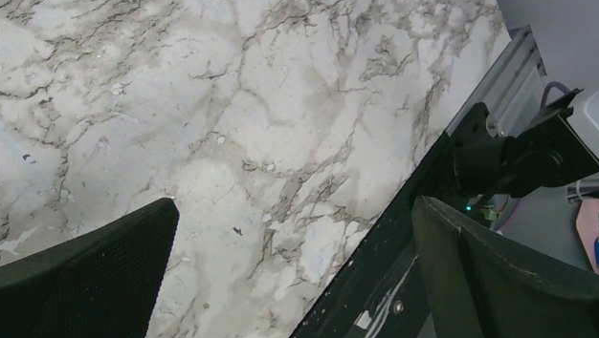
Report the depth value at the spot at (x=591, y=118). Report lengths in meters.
Maybe 0.338 m.
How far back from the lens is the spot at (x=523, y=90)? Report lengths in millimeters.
606 mm or so.
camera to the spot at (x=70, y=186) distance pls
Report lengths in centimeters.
About 23.3 cm from the camera.
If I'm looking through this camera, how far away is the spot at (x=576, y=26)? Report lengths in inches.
About 22.8 in.
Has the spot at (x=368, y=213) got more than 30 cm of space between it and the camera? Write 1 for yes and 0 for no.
1
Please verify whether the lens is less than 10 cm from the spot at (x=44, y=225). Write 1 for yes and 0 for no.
0
